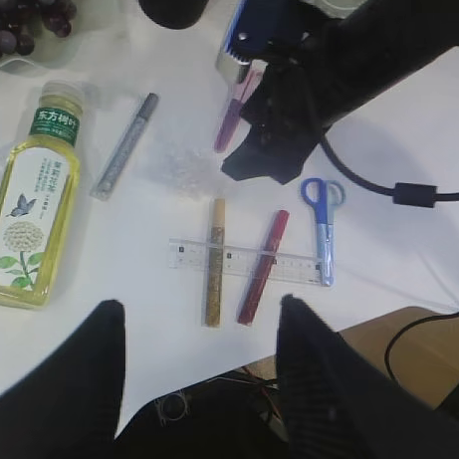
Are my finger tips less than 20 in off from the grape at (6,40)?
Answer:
yes
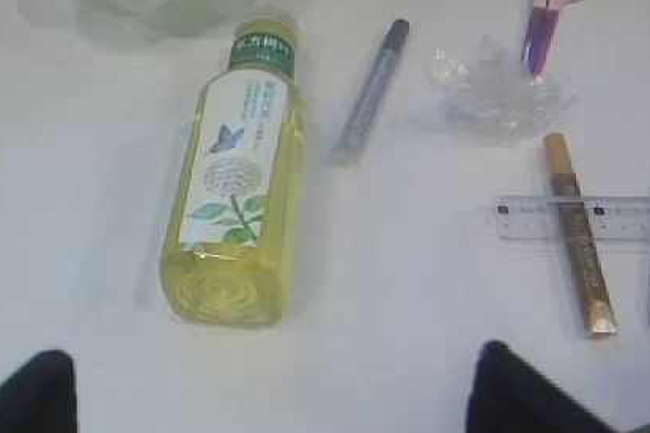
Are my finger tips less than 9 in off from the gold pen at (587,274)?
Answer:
no
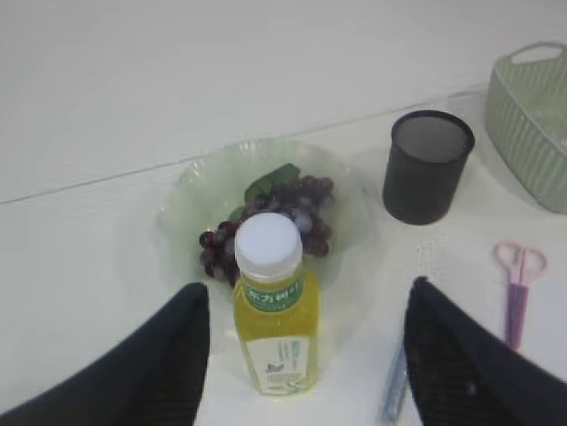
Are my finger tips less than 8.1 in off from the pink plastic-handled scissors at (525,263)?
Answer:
no
